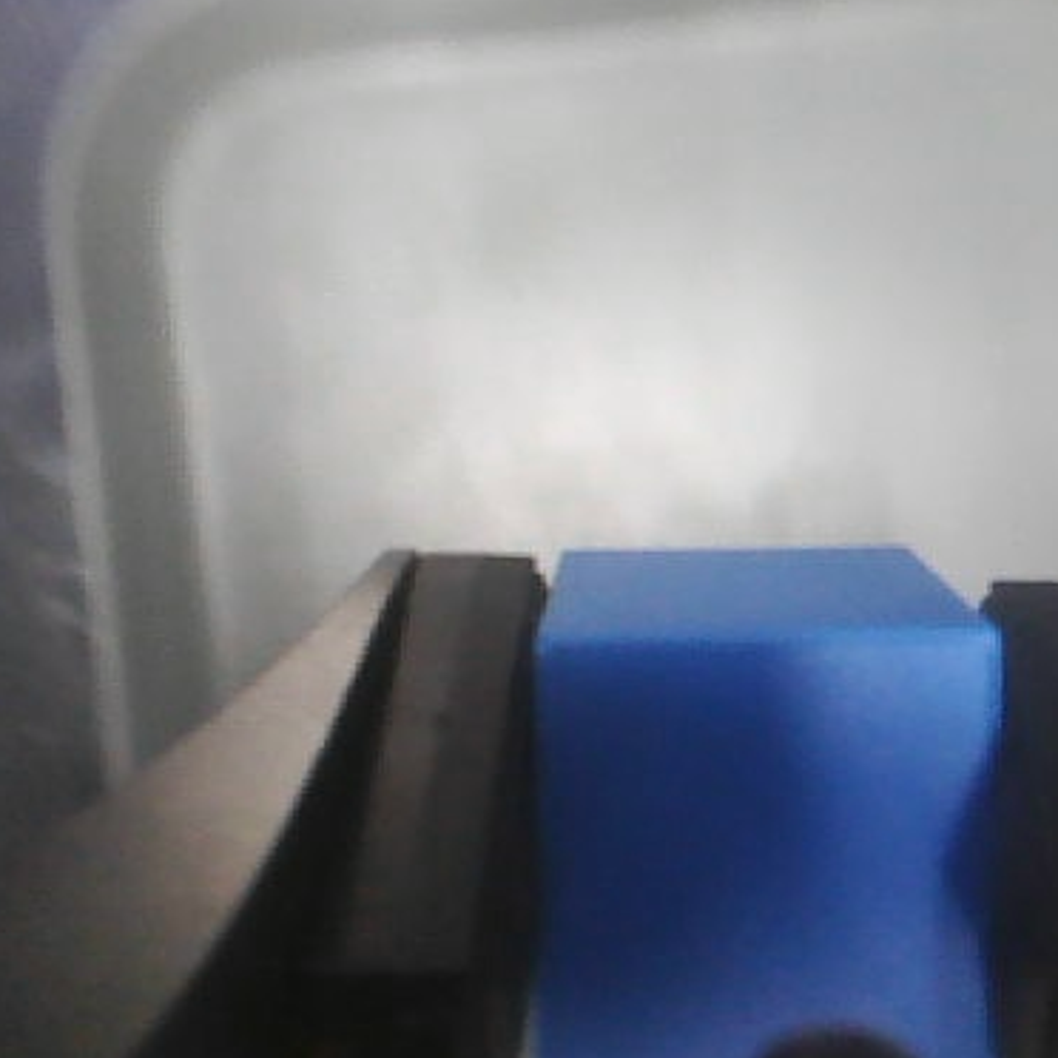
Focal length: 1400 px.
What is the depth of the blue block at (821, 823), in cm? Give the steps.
Physical size ≈ 3.2 cm
Edges: (541, 823), (988, 823)
Size in the image = 988 − 541 = 447 px
Distance = focal length × physical size ÷ size in the image = 1400 × 3.2 ÷ 447 = 10.0 cm
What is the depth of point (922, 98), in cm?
21.4
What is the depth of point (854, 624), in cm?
10.0
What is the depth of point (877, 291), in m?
0.21
